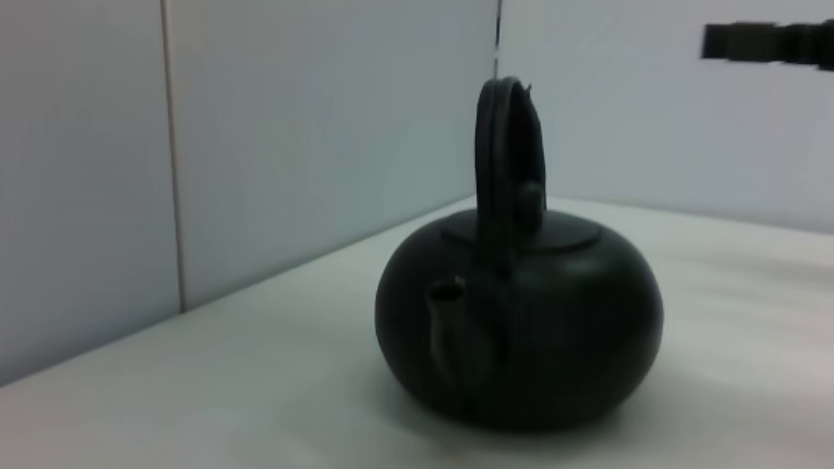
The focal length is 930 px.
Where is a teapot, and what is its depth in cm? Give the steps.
Pixel: (521, 321)
Opposite edges: (431, 222), (659, 344)
Size in pixels = sqrt((659 - 431)**2 + (344 - 222)**2) = 259 px
Real size ~ 11.7 cm
Distance = focal length * real size / size in pixels = 930 * 11.7 / 259 = 42.0 cm
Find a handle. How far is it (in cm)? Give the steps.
Pixel: (506, 153)
Opposite edges: (508, 77), (512, 246)
Size in pixels = sqrt((512 - 508)**2 + (246 - 77)**2) = 169 px
Real size ~ 7.4 cm
Distance = focal length * real size / size in pixels = 930 * 7.4 / 169 = 40.7 cm
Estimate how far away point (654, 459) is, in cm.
40.4
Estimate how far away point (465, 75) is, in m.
0.80
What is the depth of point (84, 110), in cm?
49.4
